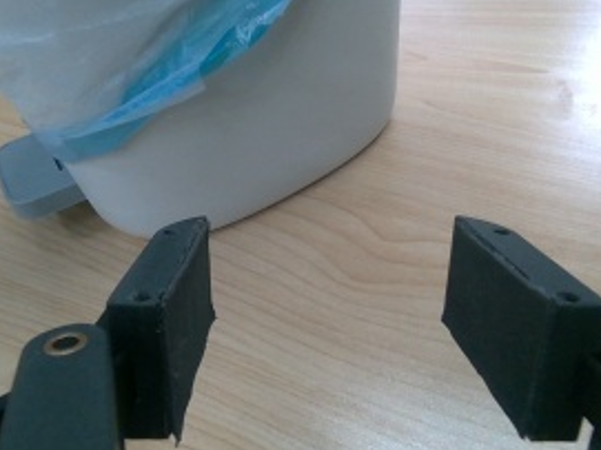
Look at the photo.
Tell me the distance from the viewpoint to pixel (1, 109). Tell me briefly. Approximately 13.8 in.
I'd like the distance from the camera to pixel (256, 333). Tell me briefly. I'd estimate 7.2 in.
How far does pixel (473, 147) lie from the point of view of this shot? Tell me briefly. Depth: 9.6 in.
Check if pixel (559, 174) is closer to camera than pixel (249, 397). no
